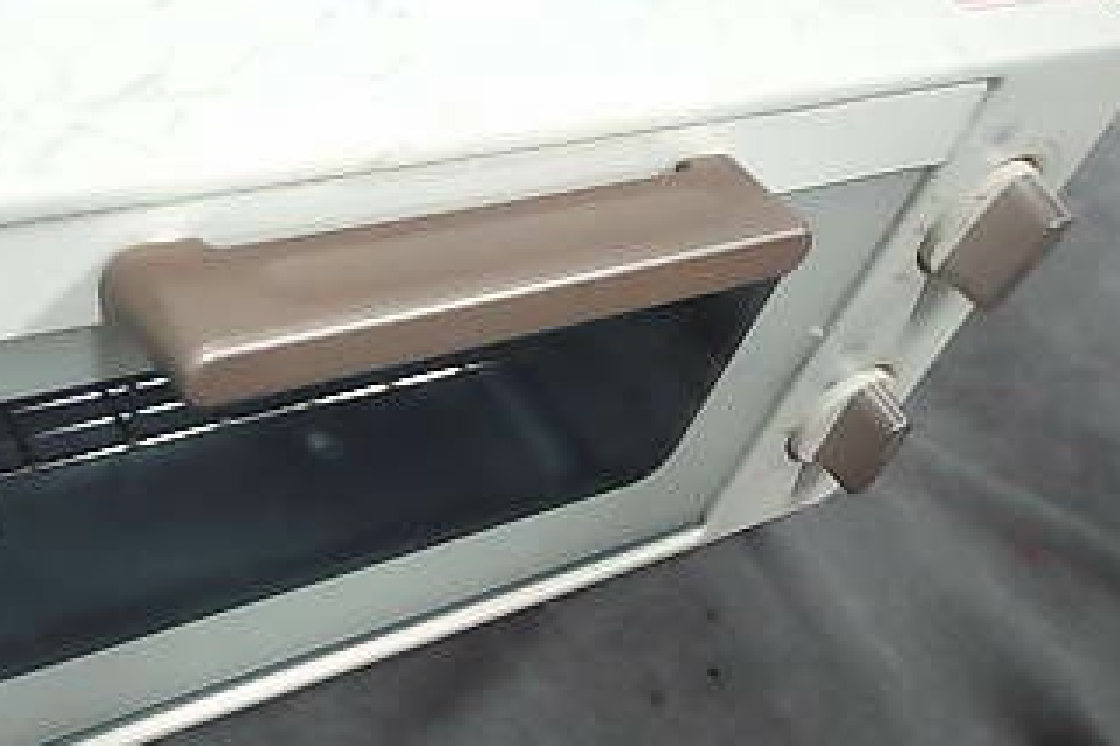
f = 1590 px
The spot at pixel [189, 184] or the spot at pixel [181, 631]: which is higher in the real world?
the spot at pixel [189, 184]
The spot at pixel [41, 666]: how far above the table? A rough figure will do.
3 inches
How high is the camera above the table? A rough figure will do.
14 inches
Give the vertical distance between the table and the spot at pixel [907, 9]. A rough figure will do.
8 inches
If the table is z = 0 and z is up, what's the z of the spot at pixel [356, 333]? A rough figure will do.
8 inches
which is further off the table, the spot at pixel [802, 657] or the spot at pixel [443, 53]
the spot at pixel [443, 53]
